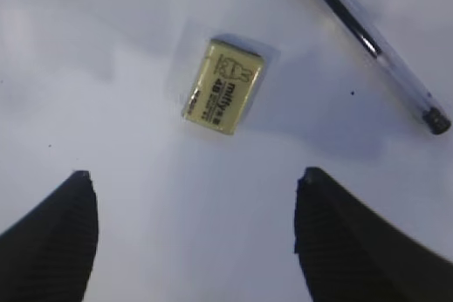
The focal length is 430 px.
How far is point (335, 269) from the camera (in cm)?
9.1
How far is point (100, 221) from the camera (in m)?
0.198
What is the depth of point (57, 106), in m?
0.183
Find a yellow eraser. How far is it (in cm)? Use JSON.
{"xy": [231, 69], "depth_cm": 15.9}
